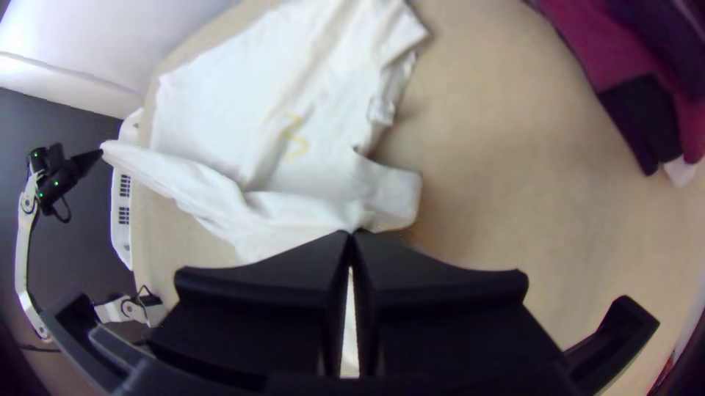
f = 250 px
The spot at pixel column 236, row 33 further away than the spot at pixel column 474, row 111?
yes
What is the distance between the camera and the spot at pixel column 374, row 56?
roughly 231 millimetres
How far into the scene is the spot at pixel column 525, row 79, counting from the camera?
roughly 170 millimetres
